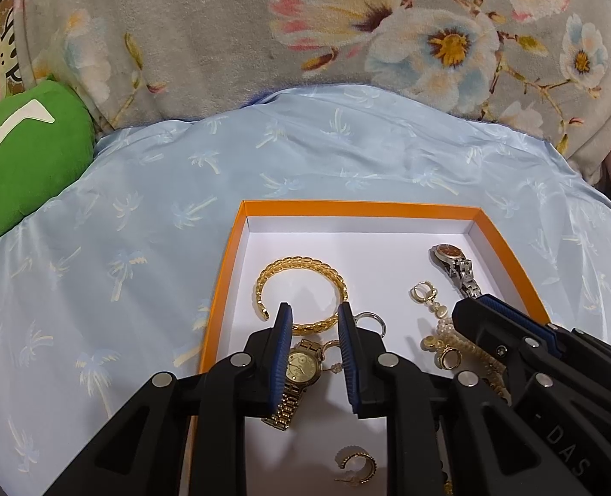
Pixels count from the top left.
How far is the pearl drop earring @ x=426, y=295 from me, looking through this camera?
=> 16.9 centimetres.
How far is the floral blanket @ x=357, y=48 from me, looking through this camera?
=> 28.9 centimetres.
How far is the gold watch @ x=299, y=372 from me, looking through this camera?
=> 12.4 centimetres.
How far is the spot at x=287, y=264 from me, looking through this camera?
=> 18.4 centimetres.
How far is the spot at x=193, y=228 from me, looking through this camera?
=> 21.3 centimetres.
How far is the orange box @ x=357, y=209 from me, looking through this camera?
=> 20.0 centimetres.
